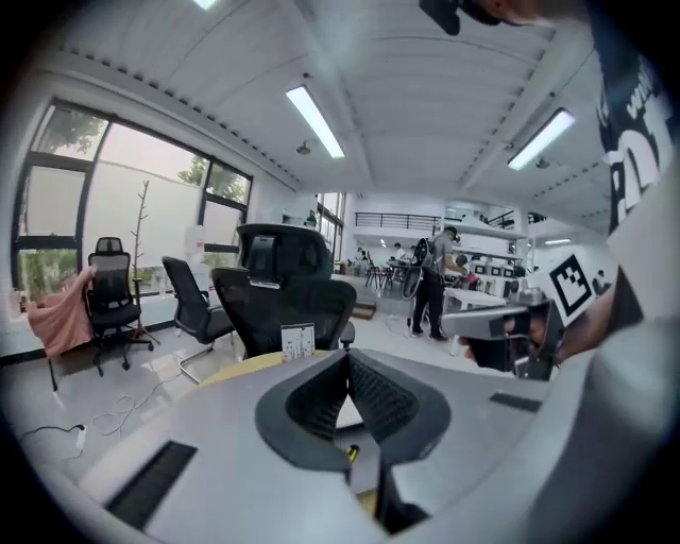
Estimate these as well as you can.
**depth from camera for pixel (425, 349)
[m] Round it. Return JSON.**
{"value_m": 1.78}

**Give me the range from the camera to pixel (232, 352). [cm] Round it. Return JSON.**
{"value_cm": 142}

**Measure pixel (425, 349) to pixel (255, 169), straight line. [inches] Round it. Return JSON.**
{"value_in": 160}

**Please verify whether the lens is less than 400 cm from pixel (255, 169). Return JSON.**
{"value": true}

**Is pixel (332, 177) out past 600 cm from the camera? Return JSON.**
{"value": false}

